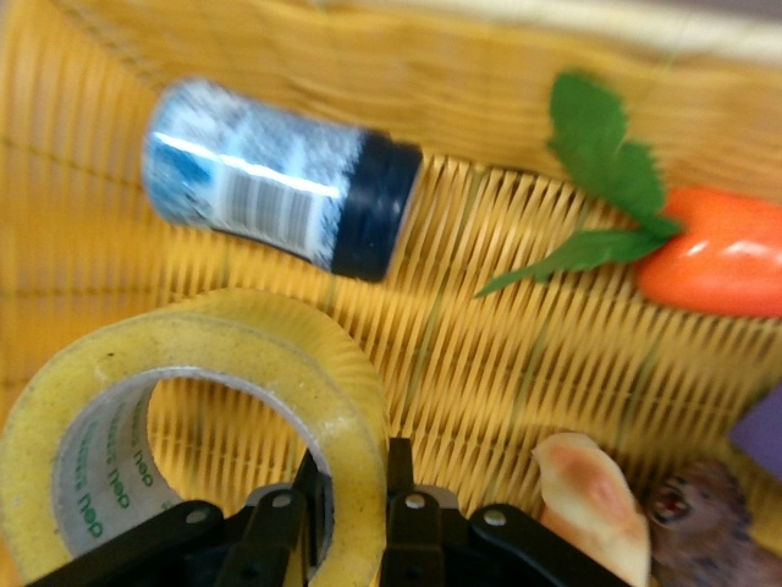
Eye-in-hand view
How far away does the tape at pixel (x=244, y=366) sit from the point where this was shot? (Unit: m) Approx. 0.121 m.
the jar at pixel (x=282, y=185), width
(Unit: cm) Approx. 4.1 cm.
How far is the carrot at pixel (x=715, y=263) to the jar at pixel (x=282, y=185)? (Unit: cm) Approx. 13.5 cm.
